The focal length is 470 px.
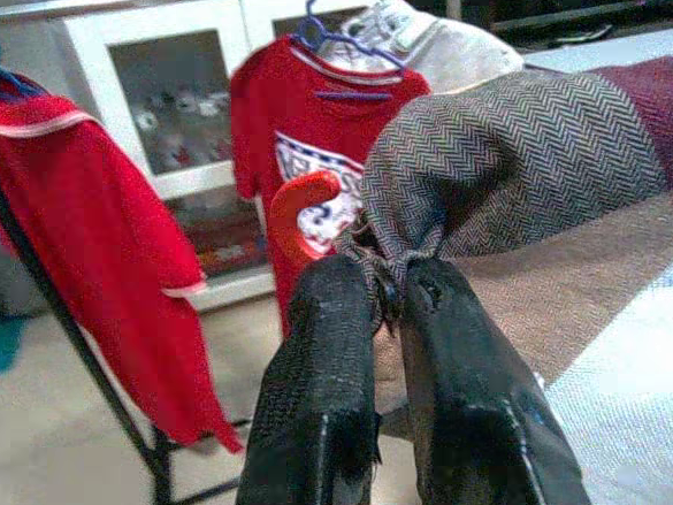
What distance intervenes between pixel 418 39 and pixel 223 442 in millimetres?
743

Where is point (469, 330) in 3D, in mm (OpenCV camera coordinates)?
(20, 12, 70)

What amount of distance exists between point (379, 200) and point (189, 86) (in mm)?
1057

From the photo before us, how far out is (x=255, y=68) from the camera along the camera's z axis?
694 mm

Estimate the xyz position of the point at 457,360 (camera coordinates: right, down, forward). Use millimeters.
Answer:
(16, 15, 65)

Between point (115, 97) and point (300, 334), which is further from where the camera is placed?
point (115, 97)

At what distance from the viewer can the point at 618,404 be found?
0.101 m

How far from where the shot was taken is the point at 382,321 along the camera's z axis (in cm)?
9.4

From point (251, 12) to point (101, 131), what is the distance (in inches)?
22.17

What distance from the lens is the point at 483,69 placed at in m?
0.605

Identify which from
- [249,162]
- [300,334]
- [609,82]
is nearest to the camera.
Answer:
[300,334]

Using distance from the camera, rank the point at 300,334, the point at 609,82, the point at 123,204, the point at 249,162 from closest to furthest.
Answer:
the point at 300,334 < the point at 609,82 < the point at 123,204 < the point at 249,162

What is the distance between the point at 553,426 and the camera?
63mm

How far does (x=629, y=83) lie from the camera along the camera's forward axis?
3.64 inches

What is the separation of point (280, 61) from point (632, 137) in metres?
0.642

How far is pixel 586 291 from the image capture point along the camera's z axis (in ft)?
0.331

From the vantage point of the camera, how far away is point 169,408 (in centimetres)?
79.3

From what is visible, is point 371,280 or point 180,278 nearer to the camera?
point 371,280

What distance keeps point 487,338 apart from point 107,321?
722 mm

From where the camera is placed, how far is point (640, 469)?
0.341ft

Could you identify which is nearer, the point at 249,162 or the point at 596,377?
the point at 596,377

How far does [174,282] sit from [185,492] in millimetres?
557

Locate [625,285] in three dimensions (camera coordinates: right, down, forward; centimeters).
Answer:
(6.3, 0.7, 10.2)
